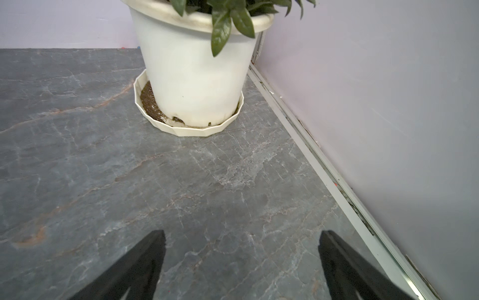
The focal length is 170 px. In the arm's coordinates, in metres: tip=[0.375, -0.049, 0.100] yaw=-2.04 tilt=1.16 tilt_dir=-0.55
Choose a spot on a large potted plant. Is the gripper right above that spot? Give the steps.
Large potted plant: pixel (194, 78)
Where the gripper would land: (224, 263)
Offset right in the image: about -0.049 m
Offset up in the image: about 0.135 m
Image right, in the arm's axes = (cos(yaw), sin(yaw)) = (cos(-2.04), sin(-2.04)) = (-0.452, -0.892)
Image up, in the arm's axes = (-sin(yaw), cos(yaw)) = (0.892, -0.452)
Move = offset right * image right + offset up * image up = -0.049 * (-0.452, -0.892) + 0.135 * (0.892, -0.452) = (0.143, -0.017) m
New position = tip + move = (0.375, -0.049) + (0.143, -0.017) = (0.518, -0.066) m
Distance to move = sqrt(0.143^2 + (-0.017)^2) = 0.144 m
Lined up (within 0.02 m)? 0.144 >= 0.02, so no
